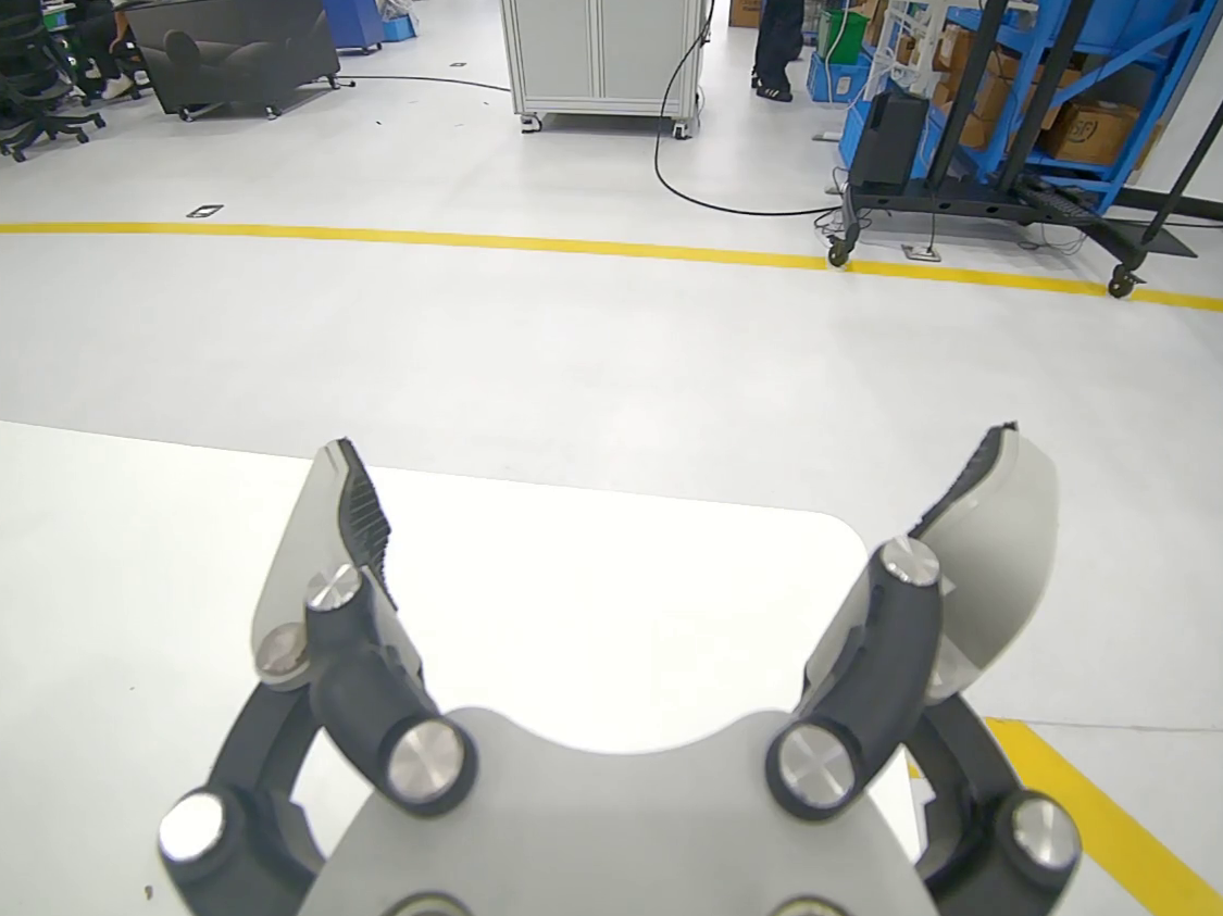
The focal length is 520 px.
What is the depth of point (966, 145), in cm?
215.8
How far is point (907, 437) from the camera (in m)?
1.220
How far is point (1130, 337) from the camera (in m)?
1.526
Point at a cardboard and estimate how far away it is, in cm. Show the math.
Pixel: (1089, 130)
Opposite edges: (1084, 163), (1094, 102)
Size in pixels = sqrt((1094 - 1084)^2 + (163 - 102)^2) = 62 px
Real size: about 23.5 cm
Depth = focal length * real size / size in pixels = 520 * 23.5 / 62 = 197.1 cm
